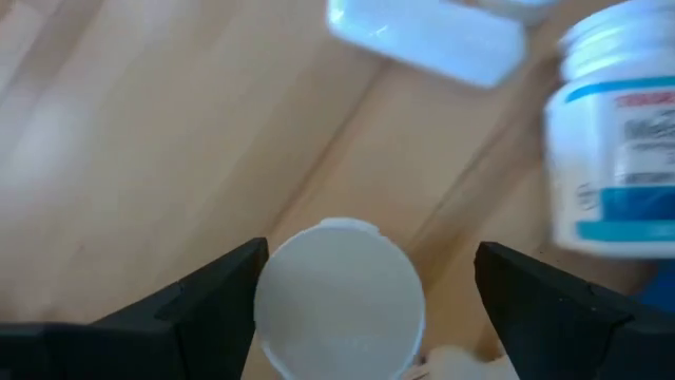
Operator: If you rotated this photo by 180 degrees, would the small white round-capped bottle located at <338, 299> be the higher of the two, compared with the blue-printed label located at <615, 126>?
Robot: yes
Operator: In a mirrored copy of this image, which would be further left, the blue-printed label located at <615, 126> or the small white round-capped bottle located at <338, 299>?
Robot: the blue-printed label
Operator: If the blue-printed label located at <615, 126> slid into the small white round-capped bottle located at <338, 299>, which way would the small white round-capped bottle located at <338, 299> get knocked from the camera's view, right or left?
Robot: left
